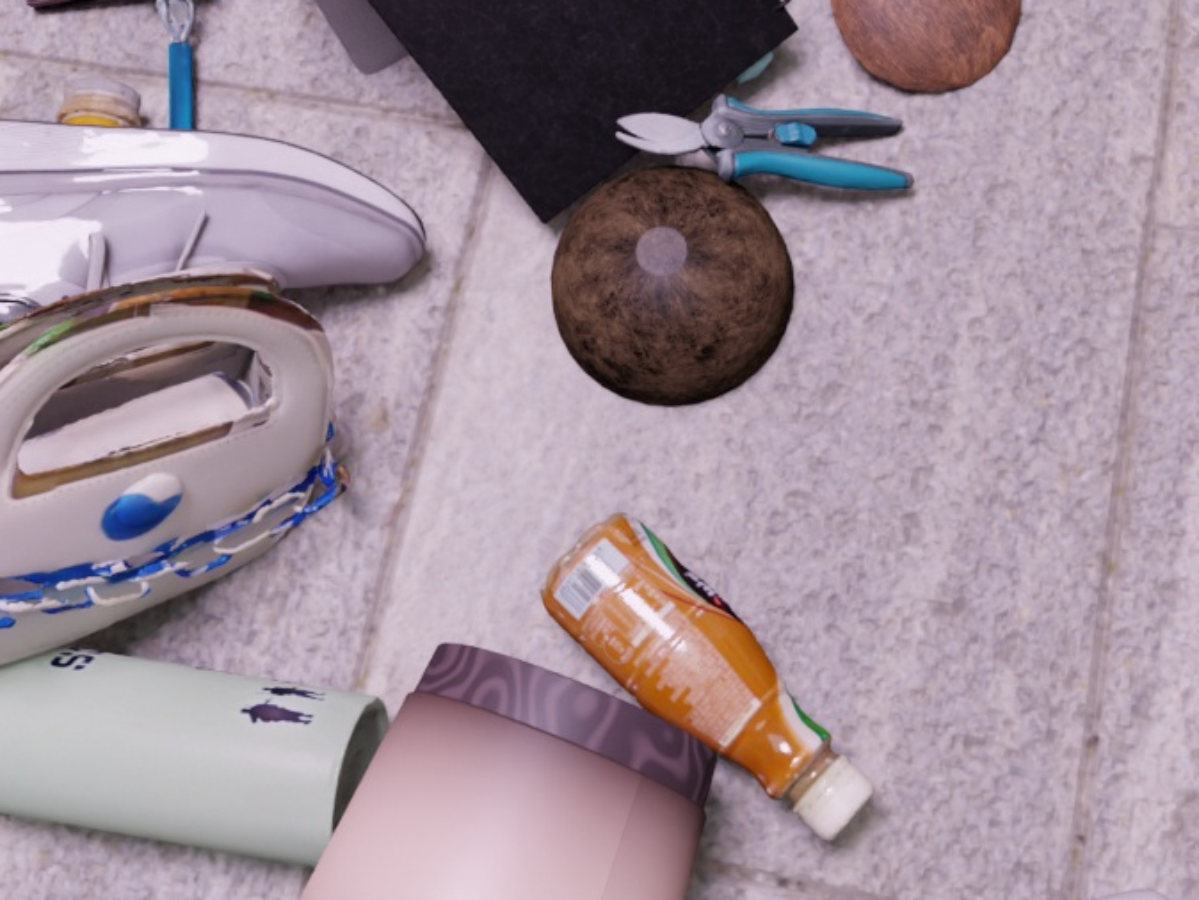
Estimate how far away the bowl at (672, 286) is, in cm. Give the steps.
Edge pixels: (550, 286), (794, 286)
True span ≈ 11.7 cm
Span in pixels = 794 − 550 = 244 px
Focal length ≈ 1630 px
Distance = focal length × true span ÷ span in pixels = 1630 × 11.7 ÷ 244 = 78.2 cm
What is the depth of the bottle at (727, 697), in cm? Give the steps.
Edge pixels: (574, 545), (849, 823)
True span ≈ 17.3 cm
Span in pixels = √((849 − 574)² + (823 − 545)²) = 391 px
Distance = focal length × true span ÷ span in pixels = 1630 × 17.3 ÷ 391 = 72.1 cm
